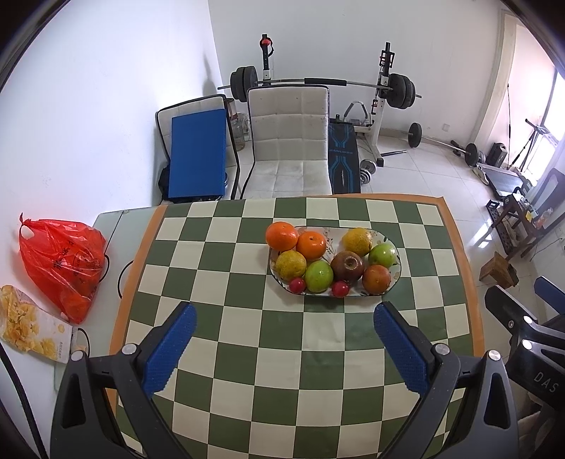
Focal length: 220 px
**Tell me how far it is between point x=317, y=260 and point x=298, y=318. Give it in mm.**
124 millimetres

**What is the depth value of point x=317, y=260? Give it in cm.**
43.9 centimetres

